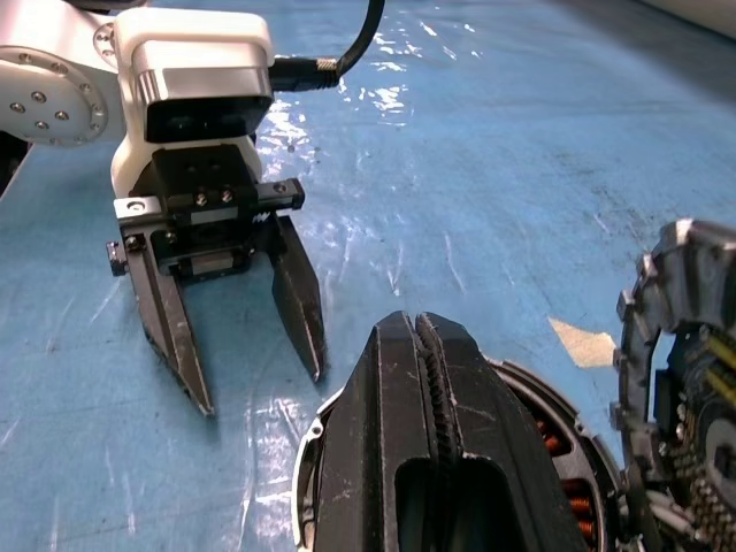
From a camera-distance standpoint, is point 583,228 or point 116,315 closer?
point 116,315

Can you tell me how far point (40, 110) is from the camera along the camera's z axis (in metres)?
0.20

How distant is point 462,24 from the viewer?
0.50 m

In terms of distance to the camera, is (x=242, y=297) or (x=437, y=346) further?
(x=242, y=297)

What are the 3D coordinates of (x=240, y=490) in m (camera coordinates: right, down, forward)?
(-0.039, 0.070, 0.150)

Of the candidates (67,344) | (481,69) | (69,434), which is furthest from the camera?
(481,69)

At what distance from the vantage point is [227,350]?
0.615 ft

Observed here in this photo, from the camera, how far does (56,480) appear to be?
15.0 centimetres

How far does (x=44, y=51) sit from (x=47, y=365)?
0.13 metres

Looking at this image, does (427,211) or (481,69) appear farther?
(481,69)

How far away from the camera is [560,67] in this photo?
437mm

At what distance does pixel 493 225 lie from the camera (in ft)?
0.83

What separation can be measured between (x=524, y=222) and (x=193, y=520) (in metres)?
0.21

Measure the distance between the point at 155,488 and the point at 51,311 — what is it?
0.325 ft

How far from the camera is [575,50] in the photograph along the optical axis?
0.47 meters

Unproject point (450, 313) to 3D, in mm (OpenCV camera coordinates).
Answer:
(41, 16, 208)

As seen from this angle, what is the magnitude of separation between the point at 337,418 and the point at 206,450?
108mm

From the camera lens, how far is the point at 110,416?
0.541ft

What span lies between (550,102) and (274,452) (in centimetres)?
35.7

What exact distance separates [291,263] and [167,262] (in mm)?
54

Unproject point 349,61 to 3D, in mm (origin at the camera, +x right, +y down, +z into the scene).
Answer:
(-4, -84, 175)

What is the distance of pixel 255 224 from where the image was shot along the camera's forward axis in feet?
0.68

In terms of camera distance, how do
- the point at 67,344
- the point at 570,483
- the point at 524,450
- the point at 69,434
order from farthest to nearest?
the point at 67,344
the point at 69,434
the point at 570,483
the point at 524,450
